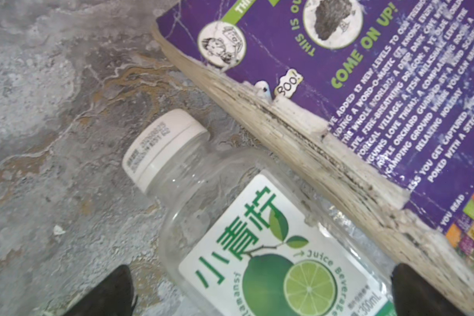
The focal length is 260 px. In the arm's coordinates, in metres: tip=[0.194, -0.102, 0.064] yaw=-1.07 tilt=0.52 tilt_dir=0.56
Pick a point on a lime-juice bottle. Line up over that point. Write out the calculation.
Lime-juice bottle: at (270, 257)
Where the gripper would land: (267, 263)
Error right in the image ≈ 0.001 m
Error up in the image ≈ 0.002 m
Image right, in the arm's axes = (cos(yaw), sin(yaw)) = (cos(-1.07), sin(-1.07)) = (0.480, -0.877)
Image up, in the arm's axes = (-sin(yaw), cos(yaw)) = (0.877, 0.480)
Move = error right × image right + error up × image up = 0.001 × (0.480, -0.877) + 0.002 × (0.877, 0.480) = (0.002, 0.000) m
Goal = tip + move = (0.194, -0.102) + (0.002, 0.000) = (0.196, -0.102) m
Distance to move = √(0.002² + 0.000²) = 0.002 m
Lined up already (within 0.02 m)? 0.002 < 0.02, so yes
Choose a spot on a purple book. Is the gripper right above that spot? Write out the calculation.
Purple book: at (391, 63)
Where the gripper would land: (267, 263)
Error right in the image ≈ 0.060 m
Error up in the image ≈ 0.085 m
Image right, in the arm's axes = (cos(yaw), sin(yaw)) = (cos(-1.07), sin(-1.07)) = (0.480, -0.877)
Image up, in the arm's axes = (-sin(yaw), cos(yaw)) = (0.877, 0.480)
Move = error right × image right + error up × image up = 0.060 × (0.480, -0.877) + 0.085 × (0.877, 0.480) = (0.103, -0.012) m
Goal = tip + move = (0.194, -0.102) + (0.103, -0.012) = (0.297, -0.114) m
Distance to move = √(0.103² + (-0.012)²) = 0.104 m
Lined up (within 0.02 m)? 0.104 ≥ 0.02, so no
